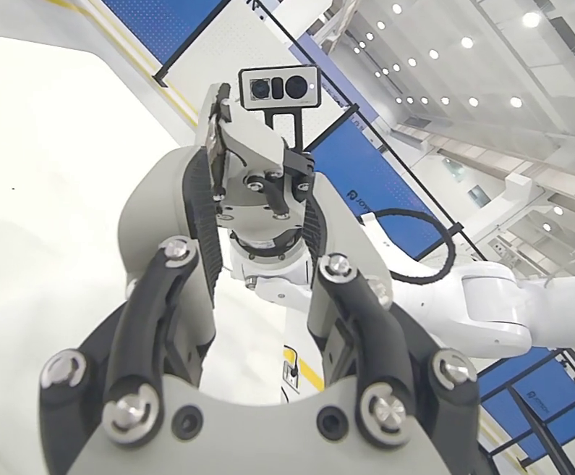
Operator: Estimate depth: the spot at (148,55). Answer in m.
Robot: The z-distance from the camera to the spot at (148,55) is 2.988 metres.
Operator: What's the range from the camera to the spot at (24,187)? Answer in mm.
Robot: The spot at (24,187) lies at roughly 306 millimetres from the camera.
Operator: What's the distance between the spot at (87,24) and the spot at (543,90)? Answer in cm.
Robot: distance from the spot at (87,24) to the spot at (543,90) is roughly 581.8 centimetres
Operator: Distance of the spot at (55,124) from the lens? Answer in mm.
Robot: The camera is separated from the spot at (55,124) by 391 millimetres.
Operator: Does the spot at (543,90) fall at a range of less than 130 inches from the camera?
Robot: no
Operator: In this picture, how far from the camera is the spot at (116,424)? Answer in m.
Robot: The distance between the lens and the spot at (116,424) is 0.061 metres.
